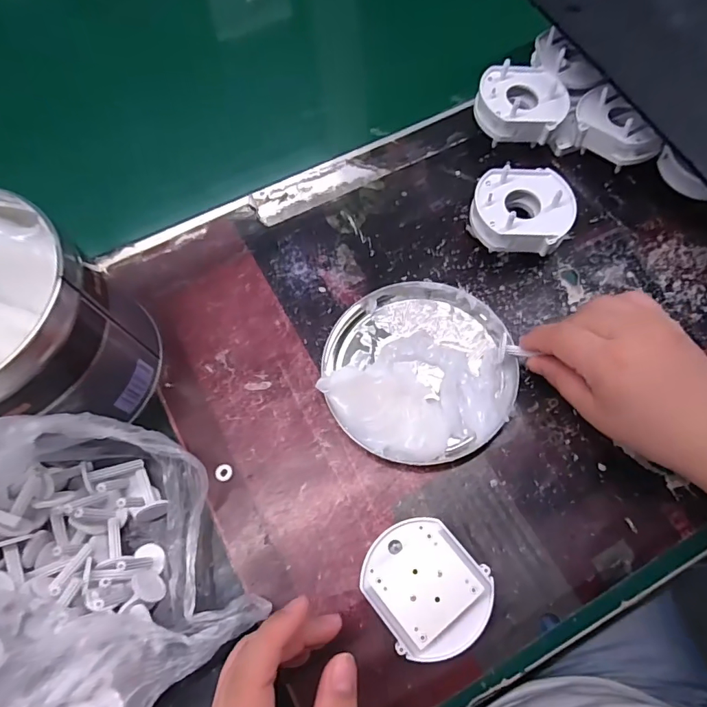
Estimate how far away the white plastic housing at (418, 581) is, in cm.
25.0
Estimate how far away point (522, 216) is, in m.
0.311
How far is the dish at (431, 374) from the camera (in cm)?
30.1
